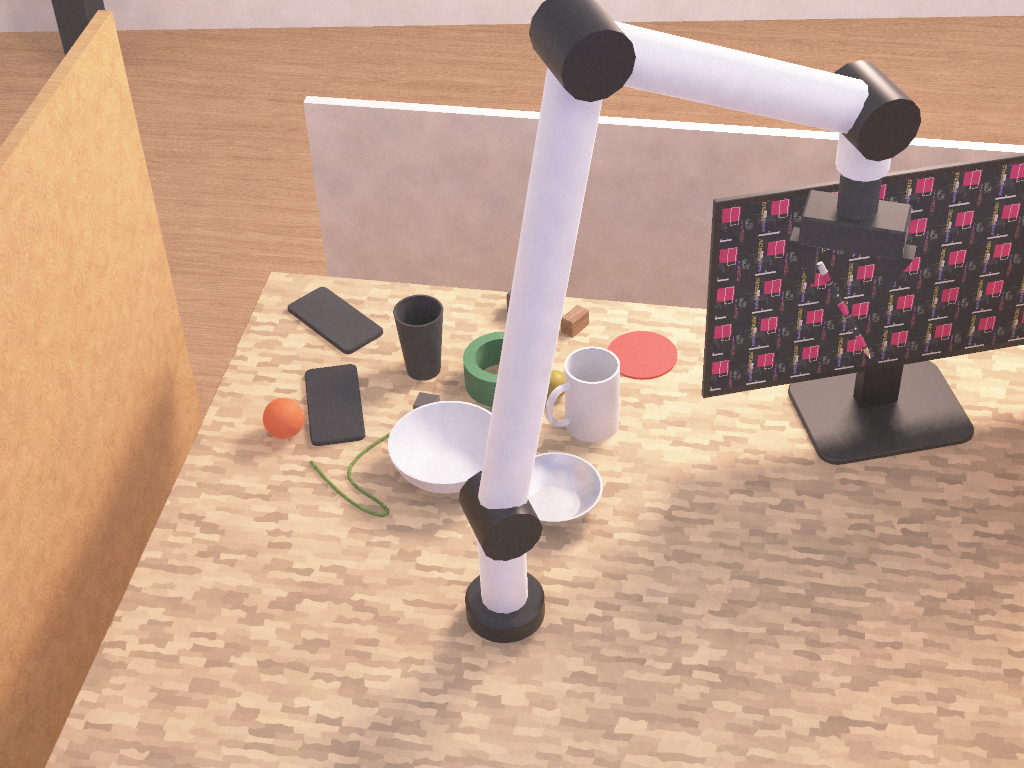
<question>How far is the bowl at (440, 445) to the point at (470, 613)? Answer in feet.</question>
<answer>1.1 feet</answer>
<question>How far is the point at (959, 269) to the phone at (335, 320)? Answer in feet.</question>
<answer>3.0 feet</answer>
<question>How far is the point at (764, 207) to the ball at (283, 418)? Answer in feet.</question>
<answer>2.3 feet</answer>
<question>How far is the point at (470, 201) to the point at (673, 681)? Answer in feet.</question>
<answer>3.5 feet</answer>
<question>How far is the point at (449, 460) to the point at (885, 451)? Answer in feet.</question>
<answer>1.9 feet</answer>
